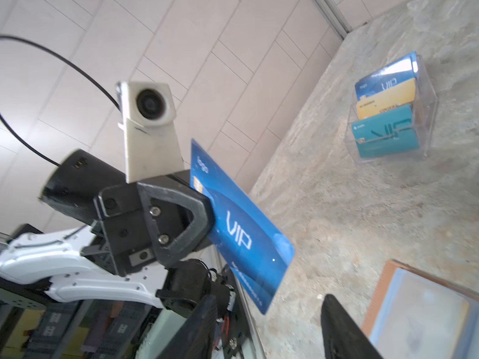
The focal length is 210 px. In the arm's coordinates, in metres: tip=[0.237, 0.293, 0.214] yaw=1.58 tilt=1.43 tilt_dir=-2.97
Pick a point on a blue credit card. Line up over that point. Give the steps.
Blue credit card: at (254, 246)
Going straight down, the gripper lands at: (269, 310)
Offset right in the image: about 0.009 m, after correcting for the viewing angle (in raw pixels, the point is left of the landing spot)
Offset up in the image: about 0.019 m
Image right, in the arm's axes = (cos(yaw), sin(yaw)) = (cos(1.58), sin(1.58)) = (-0.009, 1.000)
Image up, in the arm's axes = (-sin(yaw), cos(yaw)) = (-1.000, -0.009)
Move = offset right * image right + offset up * image up = 0.009 * (-0.009, 1.000) + 0.019 * (-1.000, -0.009) = (-0.019, 0.009) m
New position = tip + move = (0.237, 0.293) + (-0.019, 0.009) = (0.218, 0.302) m
Length of the move = sqrt((-0.019)^2 + 0.009^2) = 0.021 m
Lined up already (within 0.02 m)? 0.021 >= 0.02, so no
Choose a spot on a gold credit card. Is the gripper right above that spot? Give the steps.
Gold credit card: at (398, 95)
Going straight down, the gripper lands at: (269, 310)
Offset right in the image: about 0.134 m
Offset up in the image: about 0.262 m
Image right, in the arm's axes = (cos(yaw), sin(yaw)) = (cos(1.58), sin(1.58)) = (-0.009, 1.000)
Image up, in the arm's axes = (-sin(yaw), cos(yaw)) = (-1.000, -0.009)
Move = offset right * image right + offset up * image up = 0.134 * (-0.009, 1.000) + 0.262 * (-1.000, -0.009) = (-0.263, 0.132) m
New position = tip + move = (0.237, 0.293) + (-0.263, 0.132) = (-0.026, 0.425) m
Length of the move = sqrt((-0.263)^2 + 0.132^2) = 0.294 m
Lined up (within 0.02 m)? 0.294 >= 0.02, so no
